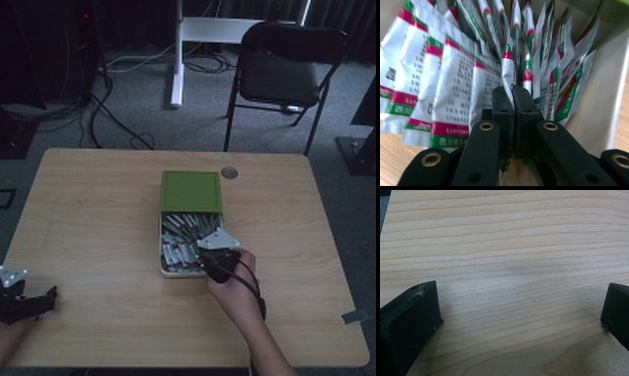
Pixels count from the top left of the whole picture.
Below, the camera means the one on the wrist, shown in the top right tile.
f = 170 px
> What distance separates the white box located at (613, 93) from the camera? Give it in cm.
Around 8.3 cm
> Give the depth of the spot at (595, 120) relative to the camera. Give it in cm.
Around 8.6 cm
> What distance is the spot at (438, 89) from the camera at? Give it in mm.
Around 94 mm
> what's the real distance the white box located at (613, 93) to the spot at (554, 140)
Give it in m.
Around 0.041 m
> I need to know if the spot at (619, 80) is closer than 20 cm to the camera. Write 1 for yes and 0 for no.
1
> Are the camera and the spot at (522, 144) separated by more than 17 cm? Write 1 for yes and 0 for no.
0
